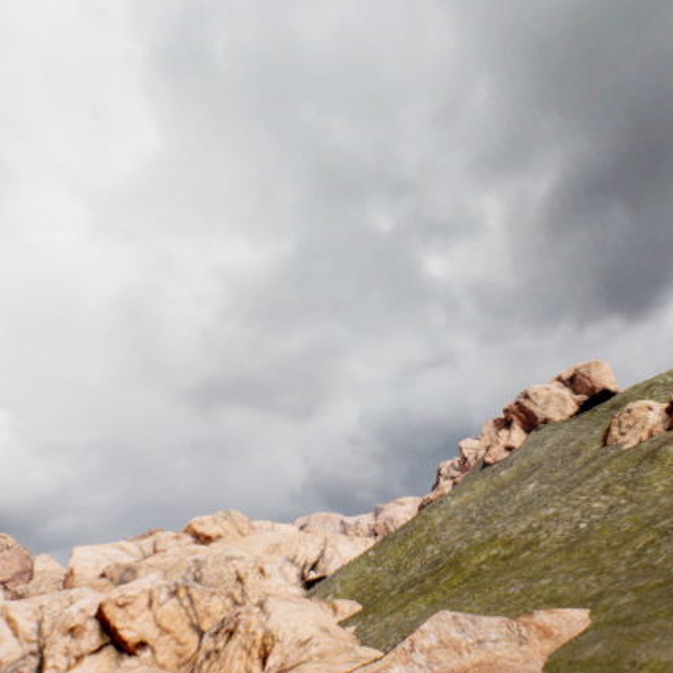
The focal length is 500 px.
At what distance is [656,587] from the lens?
1698 cm

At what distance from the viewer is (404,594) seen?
1986 inches

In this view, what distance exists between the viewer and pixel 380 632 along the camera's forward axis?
36056 mm

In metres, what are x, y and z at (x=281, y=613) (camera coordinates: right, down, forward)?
(-3.72, 20.00, 34.84)

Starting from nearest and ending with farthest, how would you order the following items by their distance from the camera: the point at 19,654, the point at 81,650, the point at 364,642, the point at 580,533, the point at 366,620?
the point at 364,642
the point at 580,533
the point at 366,620
the point at 81,650
the point at 19,654

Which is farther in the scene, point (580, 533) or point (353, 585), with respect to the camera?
point (353, 585)

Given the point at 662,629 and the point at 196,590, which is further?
the point at 196,590

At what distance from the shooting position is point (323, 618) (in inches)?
1380

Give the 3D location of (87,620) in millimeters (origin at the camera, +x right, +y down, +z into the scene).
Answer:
(-33656, 39621, 70223)

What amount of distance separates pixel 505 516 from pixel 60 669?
61.9m

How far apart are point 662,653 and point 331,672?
14.4m

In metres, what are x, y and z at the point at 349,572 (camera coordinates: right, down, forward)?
(2.37, 37.30, 75.50)

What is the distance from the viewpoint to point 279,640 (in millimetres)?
32439

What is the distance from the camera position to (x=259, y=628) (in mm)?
33860

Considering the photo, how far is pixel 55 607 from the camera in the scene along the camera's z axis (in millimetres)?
76188

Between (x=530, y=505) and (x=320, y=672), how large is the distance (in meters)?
52.9

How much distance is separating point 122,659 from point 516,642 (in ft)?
224

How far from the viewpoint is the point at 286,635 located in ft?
107

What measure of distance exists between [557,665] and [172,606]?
6857 cm

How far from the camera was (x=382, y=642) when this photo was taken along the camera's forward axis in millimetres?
30146

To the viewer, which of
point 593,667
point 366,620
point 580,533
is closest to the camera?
point 593,667

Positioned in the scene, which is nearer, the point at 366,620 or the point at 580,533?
the point at 580,533

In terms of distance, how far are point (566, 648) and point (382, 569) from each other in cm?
6273
